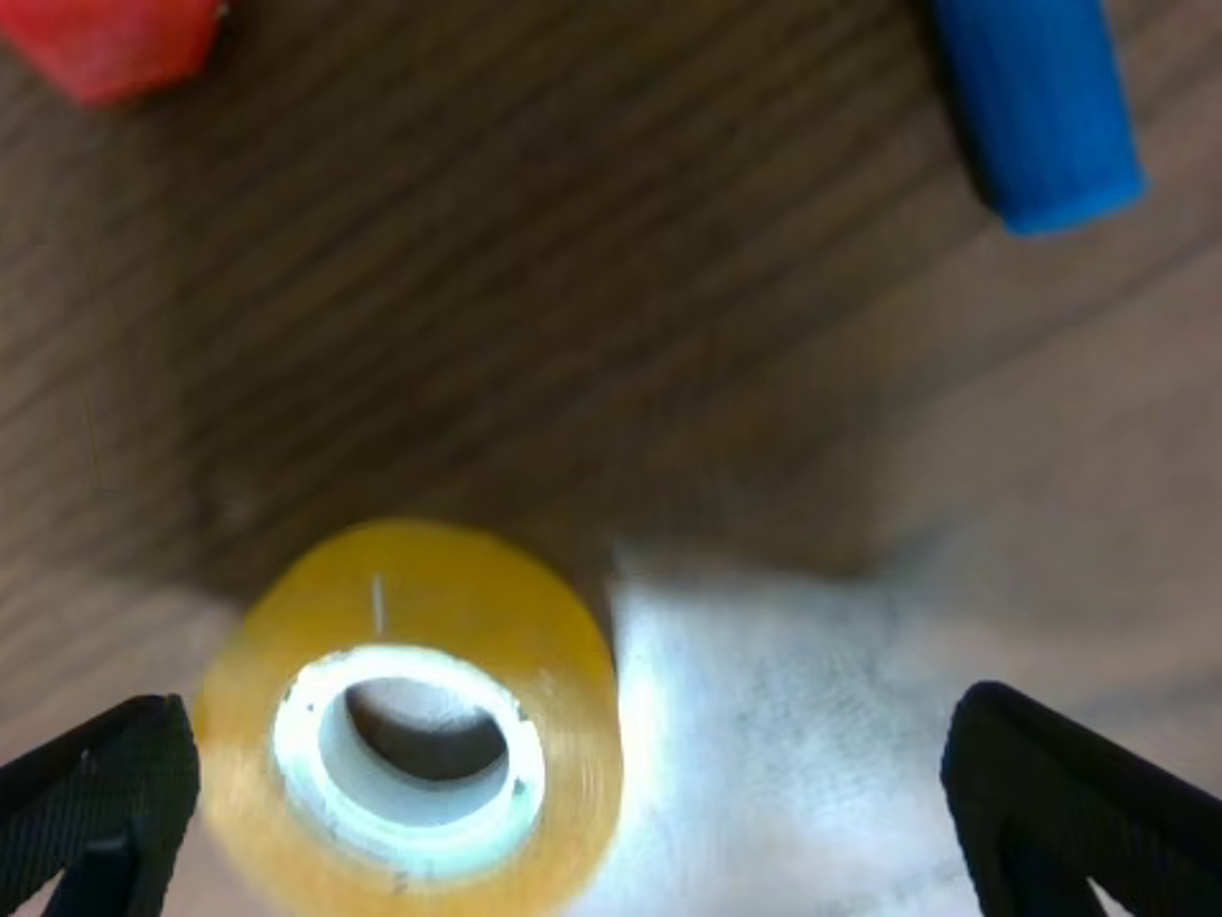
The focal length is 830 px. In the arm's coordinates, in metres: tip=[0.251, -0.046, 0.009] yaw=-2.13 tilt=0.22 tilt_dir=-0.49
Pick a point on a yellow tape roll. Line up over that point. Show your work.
Yellow tape roll: pixel (408, 584)
Where the gripper would land: (563, 714)
Error right in the image ≈ -0.019 m
Error up in the image ≈ 0.015 m
Image right, in the arm's axes = (cos(yaw), sin(yaw)) = (cos(-2.13), sin(-2.13)) = (-0.531, -0.848)
Image up, in the arm's axes = (-sin(yaw), cos(yaw)) = (0.848, -0.531)
Move = error right · image right + error up · image up = -0.019 · (-0.531, -0.848) + 0.015 · (0.848, -0.531) = (0.023, 0.008) m
New position = tip + move = (0.251, -0.046) + (0.023, 0.008) = (0.274, -0.038) m
Distance to move = √(0.023² + 0.008²) = 0.024 m
Lined up before moving (within 0.02 m)? 0.024 ≥ 0.02, so no
